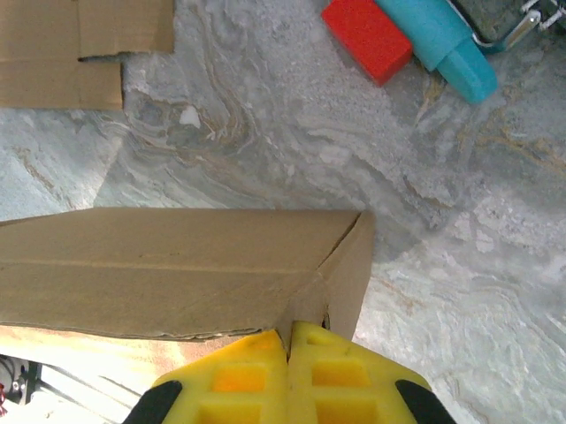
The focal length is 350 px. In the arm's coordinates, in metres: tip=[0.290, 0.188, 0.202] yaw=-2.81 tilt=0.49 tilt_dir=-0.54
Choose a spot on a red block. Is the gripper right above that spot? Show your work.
Red block: pixel (366, 31)
Where the gripper would land: (363, 239)
Error right in the picture ≈ 0.006 m
Error up in the picture ≈ 0.143 m
Picture right, in the arm's axes = (cos(yaw), sin(yaw)) = (cos(-2.81), sin(-2.81)) = (-0.946, -0.326)
Picture up, in the arm's axes = (-sin(yaw), cos(yaw)) = (0.326, -0.946)
Move = error right × picture right + error up × picture up = 0.006 × (-0.946, -0.326) + 0.143 × (0.326, -0.946) = (0.041, -0.137) m
New position = tip + move = (0.290, 0.188) + (0.041, -0.137) = (0.331, 0.051) m
Distance to move = √(0.041² + (-0.137)²) = 0.143 m
Lined up (within 0.02 m)? 0.143 ≥ 0.02, so no
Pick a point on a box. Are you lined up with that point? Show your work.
Box: pixel (48, 35)
Where the gripper would land: (363, 239)
Error right in the picture ≈ -0.299 m
Error up in the picture ≈ 0.195 m
Picture right, in the arm's axes = (cos(yaw), sin(yaw)) = (cos(-2.81), sin(-2.81)) = (-0.946, -0.326)
Picture up, in the arm's axes = (-sin(yaw), cos(yaw)) = (0.326, -0.946)
Move = error right × picture right + error up × picture up = -0.299 × (-0.946, -0.326) + 0.195 × (0.326, -0.946) = (0.346, -0.087) m
New position = tip + move = (0.290, 0.188) + (0.346, -0.087) = (0.636, 0.101) m
Distance to move = √(0.346² + (-0.087)²) = 0.357 m
Lined up (within 0.02 m)? 0.357 ≥ 0.02, so no
